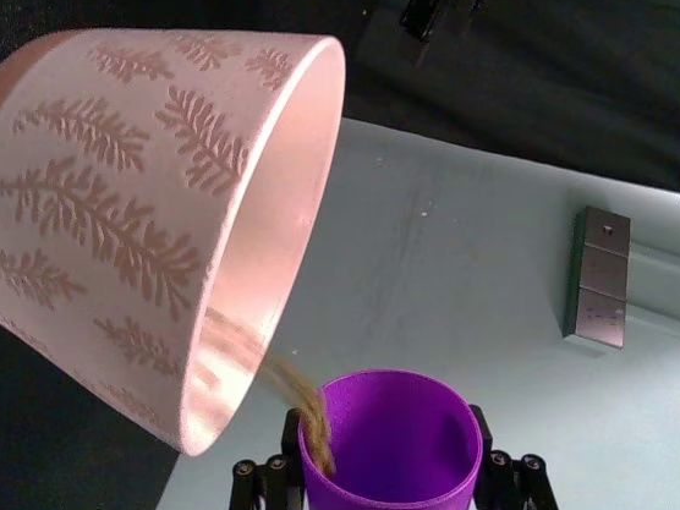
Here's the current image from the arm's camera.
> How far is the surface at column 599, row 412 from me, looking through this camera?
785 mm
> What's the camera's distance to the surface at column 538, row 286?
865 mm
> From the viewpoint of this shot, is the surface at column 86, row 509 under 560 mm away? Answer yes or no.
yes
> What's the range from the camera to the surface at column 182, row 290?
95 mm
